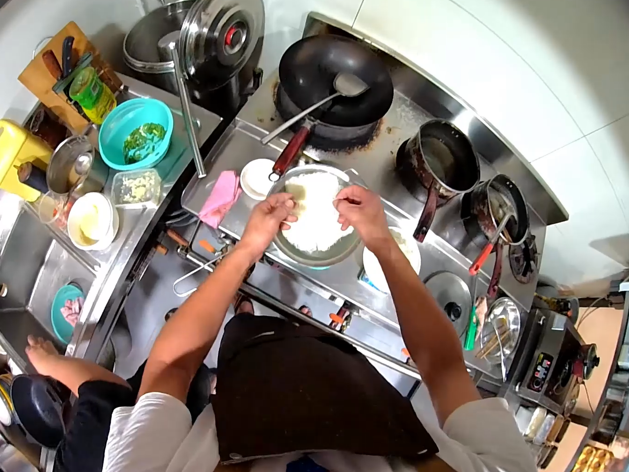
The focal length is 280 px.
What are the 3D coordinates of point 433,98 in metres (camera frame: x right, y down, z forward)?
(0.441, -0.502, 0.881)

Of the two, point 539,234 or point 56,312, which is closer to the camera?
point 56,312

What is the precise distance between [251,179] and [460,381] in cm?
65.0

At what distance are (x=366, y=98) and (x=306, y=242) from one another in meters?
0.473

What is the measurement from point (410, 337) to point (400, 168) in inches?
21.84

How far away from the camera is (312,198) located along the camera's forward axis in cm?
69.6

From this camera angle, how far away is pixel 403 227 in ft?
2.755

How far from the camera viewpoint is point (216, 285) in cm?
42.4

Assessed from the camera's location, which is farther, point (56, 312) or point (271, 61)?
point (271, 61)

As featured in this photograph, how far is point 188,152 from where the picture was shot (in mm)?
699

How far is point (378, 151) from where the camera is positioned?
818 millimetres

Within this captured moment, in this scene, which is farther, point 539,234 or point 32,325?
point 32,325

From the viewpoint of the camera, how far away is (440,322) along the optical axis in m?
0.390

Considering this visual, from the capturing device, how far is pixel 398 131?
84.6cm

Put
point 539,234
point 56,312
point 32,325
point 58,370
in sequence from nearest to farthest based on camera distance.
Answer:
point 58,370, point 56,312, point 539,234, point 32,325

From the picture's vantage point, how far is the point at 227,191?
72.5 cm

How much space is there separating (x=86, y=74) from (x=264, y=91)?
528 millimetres

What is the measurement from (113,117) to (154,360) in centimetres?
66.2

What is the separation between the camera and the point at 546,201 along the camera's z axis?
3.268ft

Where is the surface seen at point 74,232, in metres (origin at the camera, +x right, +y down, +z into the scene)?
(-0.645, -0.021, 0.564)

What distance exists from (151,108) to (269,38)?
0.554 meters

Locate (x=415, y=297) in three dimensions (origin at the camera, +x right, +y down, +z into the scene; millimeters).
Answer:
(163, 96, 425)

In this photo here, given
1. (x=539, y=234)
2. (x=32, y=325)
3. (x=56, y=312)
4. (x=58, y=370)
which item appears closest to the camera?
(x=58, y=370)
